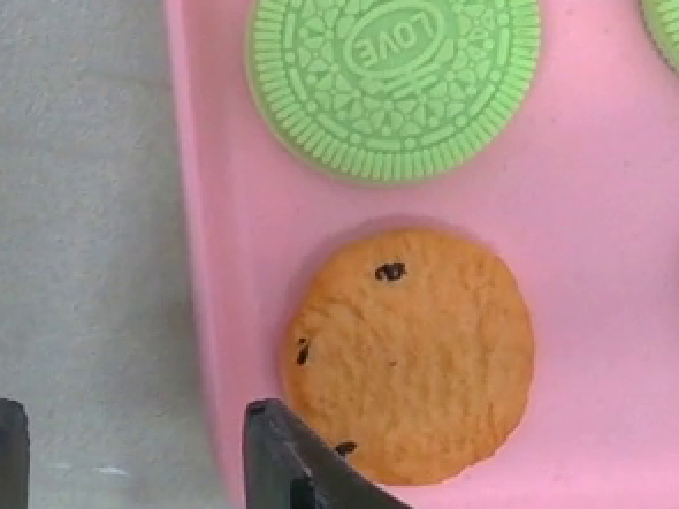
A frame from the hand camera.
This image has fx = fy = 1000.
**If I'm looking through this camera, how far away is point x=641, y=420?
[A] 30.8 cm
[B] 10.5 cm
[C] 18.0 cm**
[C] 18.0 cm

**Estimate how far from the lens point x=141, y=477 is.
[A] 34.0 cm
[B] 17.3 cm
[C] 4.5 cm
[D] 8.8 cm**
[B] 17.3 cm

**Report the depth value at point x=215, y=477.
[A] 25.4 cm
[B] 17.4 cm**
[B] 17.4 cm

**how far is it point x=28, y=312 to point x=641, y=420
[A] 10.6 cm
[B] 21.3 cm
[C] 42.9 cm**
[A] 10.6 cm

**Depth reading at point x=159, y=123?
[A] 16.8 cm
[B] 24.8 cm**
[A] 16.8 cm

